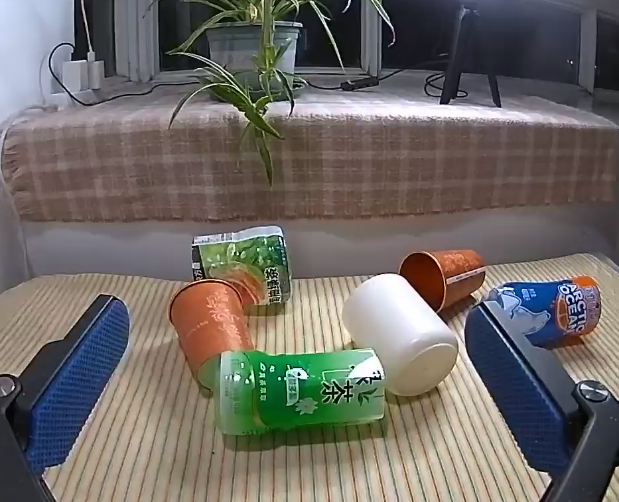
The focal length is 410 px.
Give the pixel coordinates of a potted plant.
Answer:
(255, 46)

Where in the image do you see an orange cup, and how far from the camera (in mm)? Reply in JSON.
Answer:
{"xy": [210, 328], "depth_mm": 326}

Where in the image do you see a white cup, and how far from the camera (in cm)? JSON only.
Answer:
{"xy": [401, 342], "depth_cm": 30.7}

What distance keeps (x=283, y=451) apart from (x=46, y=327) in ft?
0.949

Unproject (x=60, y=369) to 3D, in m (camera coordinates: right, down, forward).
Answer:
(-0.052, 0.027, 0.073)

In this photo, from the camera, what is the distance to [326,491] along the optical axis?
0.823 feet

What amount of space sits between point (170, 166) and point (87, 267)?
200 millimetres

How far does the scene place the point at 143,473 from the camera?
0.249 metres

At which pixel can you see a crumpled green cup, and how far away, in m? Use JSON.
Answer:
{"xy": [245, 265], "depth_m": 0.402}

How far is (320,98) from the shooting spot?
0.563m

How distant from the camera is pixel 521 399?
76mm

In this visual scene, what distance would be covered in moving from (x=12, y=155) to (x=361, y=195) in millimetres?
468

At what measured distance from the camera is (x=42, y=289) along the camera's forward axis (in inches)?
17.37

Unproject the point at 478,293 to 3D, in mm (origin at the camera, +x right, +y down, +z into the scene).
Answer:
(203, 56, 467)

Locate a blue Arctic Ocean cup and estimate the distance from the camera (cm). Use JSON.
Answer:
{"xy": [554, 308], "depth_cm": 34.6}

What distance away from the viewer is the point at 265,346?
390mm

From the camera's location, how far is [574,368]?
13.26 inches

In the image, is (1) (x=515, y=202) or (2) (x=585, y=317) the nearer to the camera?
(2) (x=585, y=317)

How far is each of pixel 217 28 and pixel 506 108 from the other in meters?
0.450

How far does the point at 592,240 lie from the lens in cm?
59.4

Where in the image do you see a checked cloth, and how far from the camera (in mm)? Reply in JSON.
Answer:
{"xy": [312, 159], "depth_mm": 478}

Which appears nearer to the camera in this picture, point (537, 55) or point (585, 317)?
point (585, 317)

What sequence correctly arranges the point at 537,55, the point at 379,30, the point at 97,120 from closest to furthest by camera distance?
the point at 97,120 → the point at 379,30 → the point at 537,55
